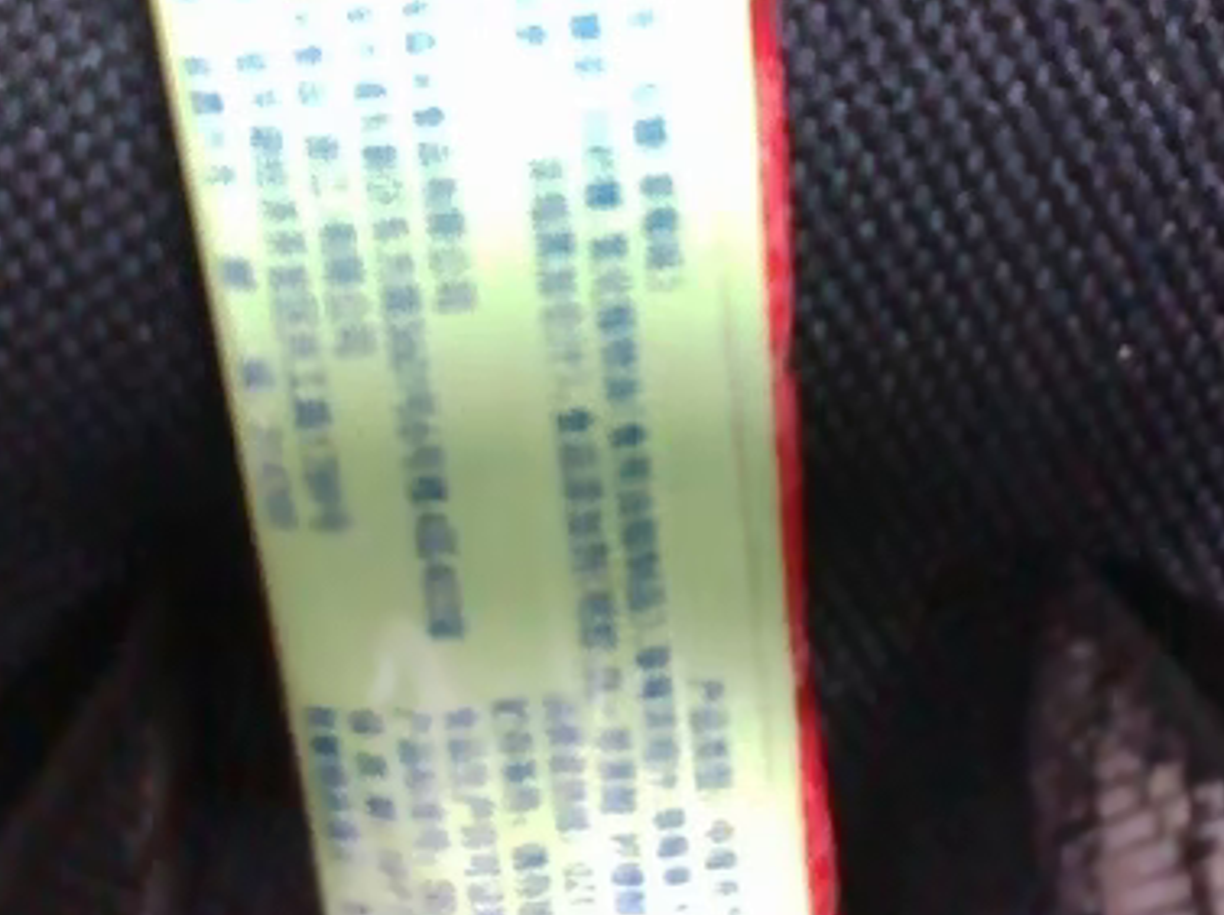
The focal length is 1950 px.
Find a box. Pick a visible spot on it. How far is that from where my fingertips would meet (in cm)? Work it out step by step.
Where the fingertips would meet: pixel (638, 701), depth ~ 12.0 cm
Box: pixel (475, 251), depth ~ 9.6 cm
Ahead = object depth - fingertip depth = 9.6 - 12.0 = -2.4 cm
Right of the fingertips ~ -0.9 cm
Down from the fingertips ~ -2.8 cm
Total distance = sqrt(ahead**2 + right**2 + down**2) = sqrt((-2.4)**2 + (-0.9)**2 + (-2.8)**2) = 3.8 cm
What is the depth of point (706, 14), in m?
0.092
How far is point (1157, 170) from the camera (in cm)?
11.6
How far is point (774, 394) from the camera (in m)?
0.100
